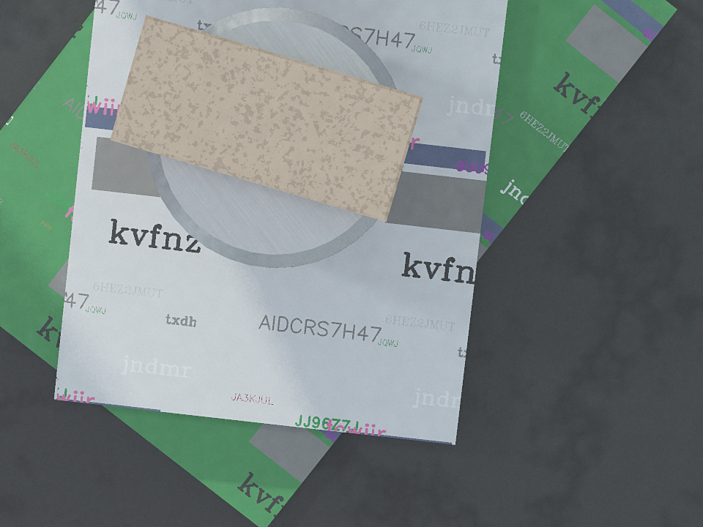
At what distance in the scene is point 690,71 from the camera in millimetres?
627

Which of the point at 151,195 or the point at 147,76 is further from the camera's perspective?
the point at 151,195

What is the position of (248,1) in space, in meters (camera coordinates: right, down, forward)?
(-0.035, -0.090, 0.603)

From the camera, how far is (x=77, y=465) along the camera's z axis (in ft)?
2.09

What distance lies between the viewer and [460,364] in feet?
2.00

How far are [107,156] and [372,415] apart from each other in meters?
0.13

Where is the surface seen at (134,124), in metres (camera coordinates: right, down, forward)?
(-0.057, -0.037, 0.464)

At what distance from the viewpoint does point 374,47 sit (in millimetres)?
604

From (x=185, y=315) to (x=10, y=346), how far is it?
71mm

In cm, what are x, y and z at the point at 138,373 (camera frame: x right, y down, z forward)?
(-7.4, 3.8, 61.1)

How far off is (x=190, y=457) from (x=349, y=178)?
0.636 ft

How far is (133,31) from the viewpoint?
60.4 cm

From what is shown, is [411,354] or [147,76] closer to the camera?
[147,76]

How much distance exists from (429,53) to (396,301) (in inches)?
3.39

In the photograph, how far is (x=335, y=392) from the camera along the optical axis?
0.61m

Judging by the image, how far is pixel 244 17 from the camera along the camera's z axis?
0.50 metres

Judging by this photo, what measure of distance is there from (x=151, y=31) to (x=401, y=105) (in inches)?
2.70

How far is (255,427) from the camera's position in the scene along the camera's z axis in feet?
2.05

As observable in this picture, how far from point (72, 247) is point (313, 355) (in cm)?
9.1

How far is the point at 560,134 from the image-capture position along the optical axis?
2.031 ft
